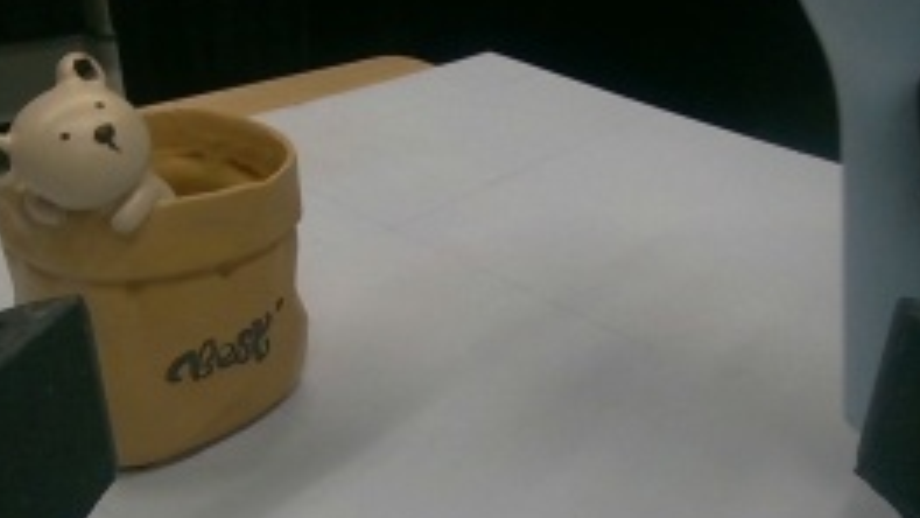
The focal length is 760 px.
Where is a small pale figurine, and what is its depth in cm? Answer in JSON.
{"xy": [68, 155], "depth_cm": 15.3}
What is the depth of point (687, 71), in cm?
113.3
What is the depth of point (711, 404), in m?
0.265
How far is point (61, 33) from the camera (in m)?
1.555
